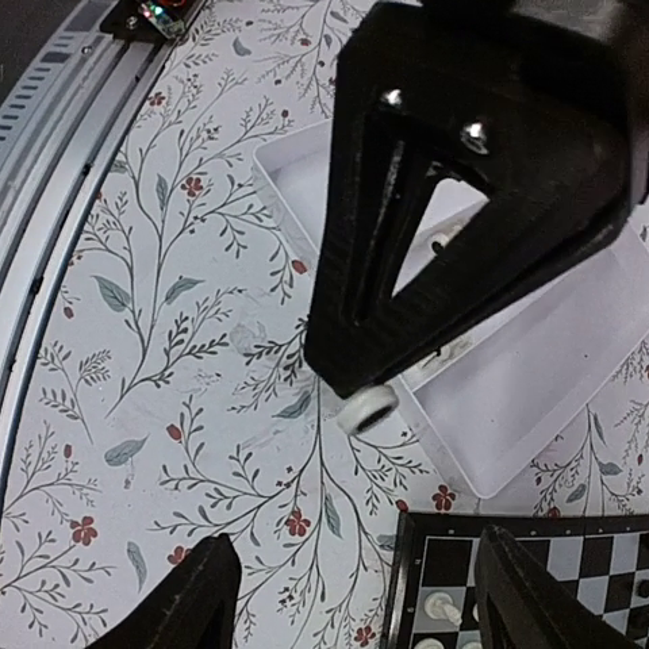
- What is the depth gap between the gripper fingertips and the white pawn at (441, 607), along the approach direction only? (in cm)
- About 8.2 cm along the axis.
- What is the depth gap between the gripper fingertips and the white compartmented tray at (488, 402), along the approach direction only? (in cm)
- About 18.9 cm along the axis.
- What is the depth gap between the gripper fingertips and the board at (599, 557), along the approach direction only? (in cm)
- About 11.2 cm along the axis.
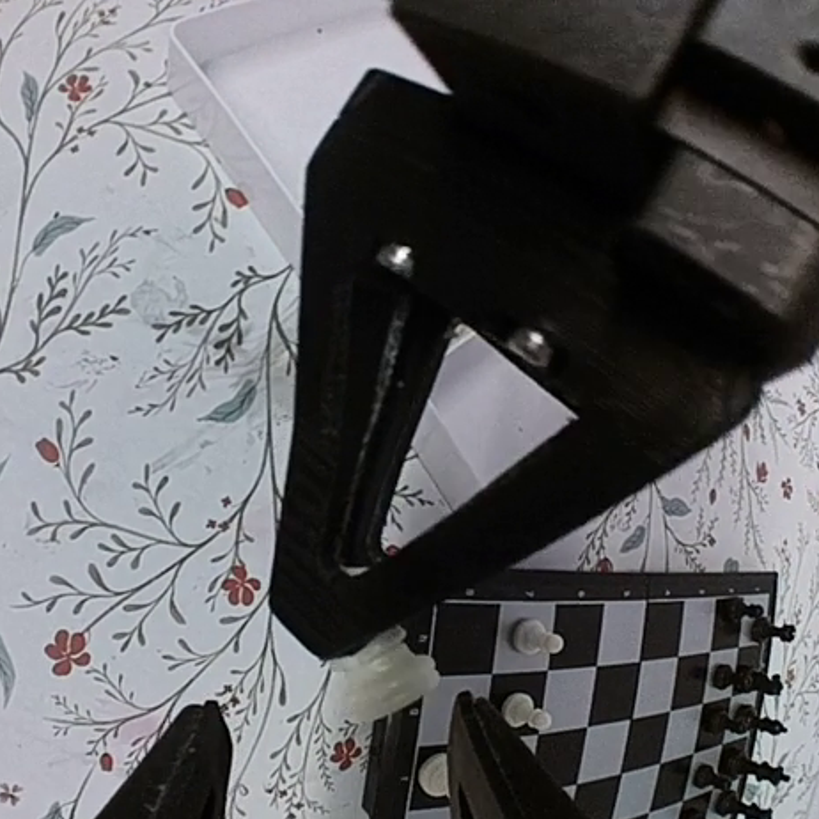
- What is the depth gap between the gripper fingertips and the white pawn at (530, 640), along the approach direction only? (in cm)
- About 11.2 cm along the axis.
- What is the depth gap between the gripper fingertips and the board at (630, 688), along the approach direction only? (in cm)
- About 11.6 cm along the axis.
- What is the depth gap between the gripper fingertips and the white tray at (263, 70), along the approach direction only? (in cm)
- About 24.8 cm along the axis.
